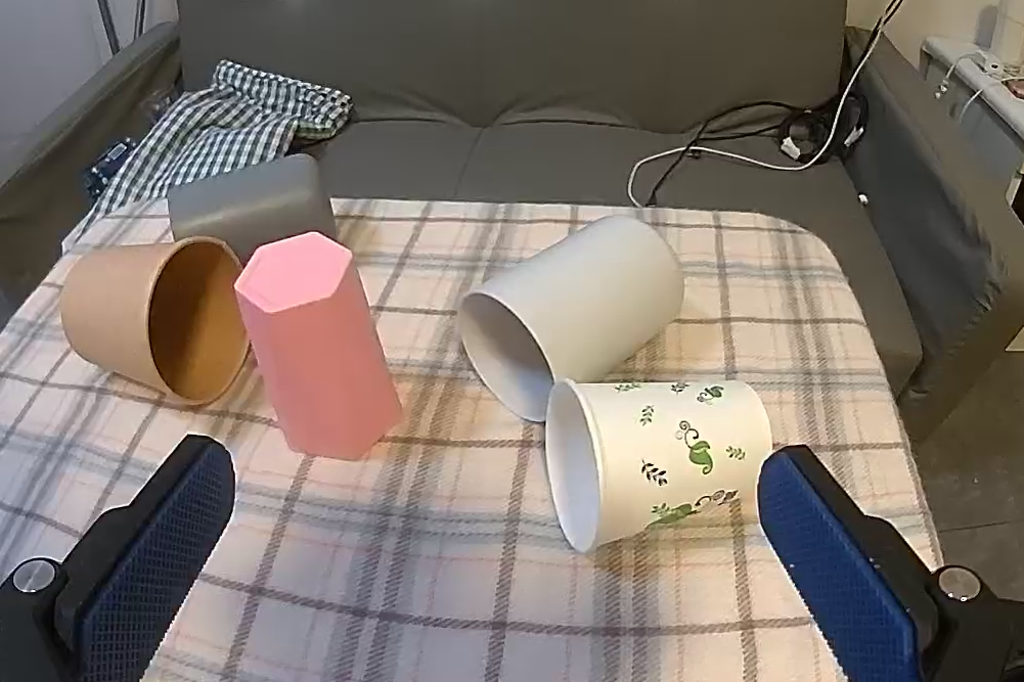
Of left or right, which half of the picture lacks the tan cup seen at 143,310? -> right
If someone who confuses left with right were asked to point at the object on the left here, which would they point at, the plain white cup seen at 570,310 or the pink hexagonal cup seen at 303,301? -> the plain white cup
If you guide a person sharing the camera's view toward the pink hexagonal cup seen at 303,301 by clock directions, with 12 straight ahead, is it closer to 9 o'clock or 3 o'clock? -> 9 o'clock
